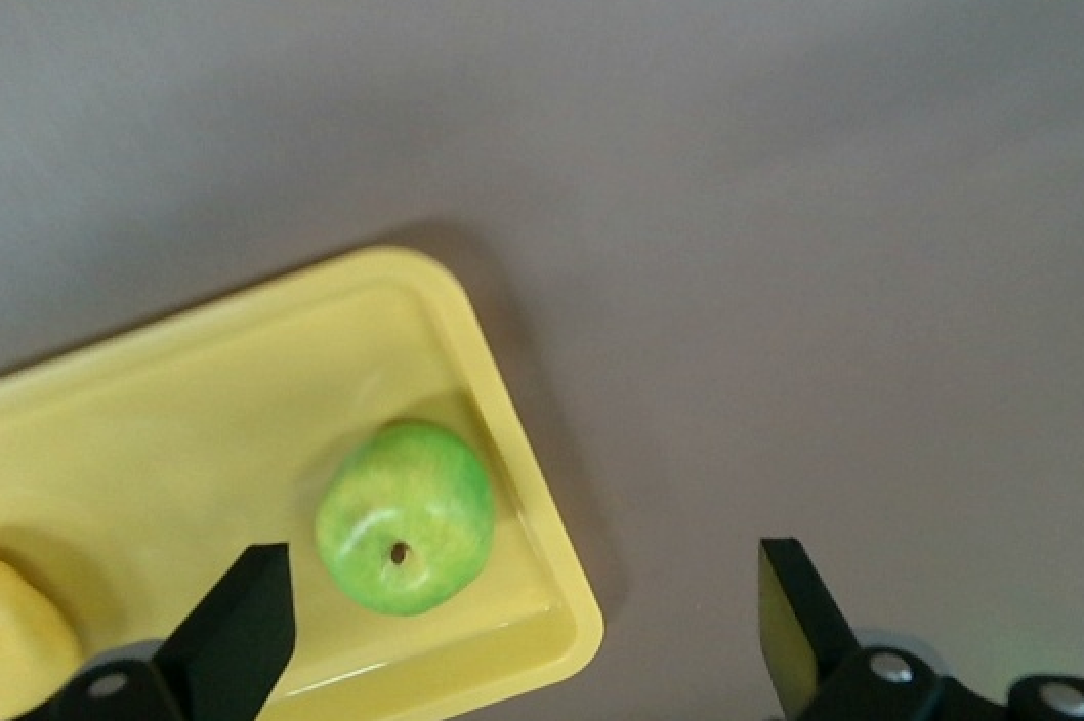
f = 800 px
Is the apple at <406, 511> narrow enough to fit between gripper fingers opened all the way to 0.03 metres?
a) No
b) Yes

a) No

Across the image, toward the tray at <119, 468>, which way does the apple need to go? Left or right?
a) right
b) left

b) left

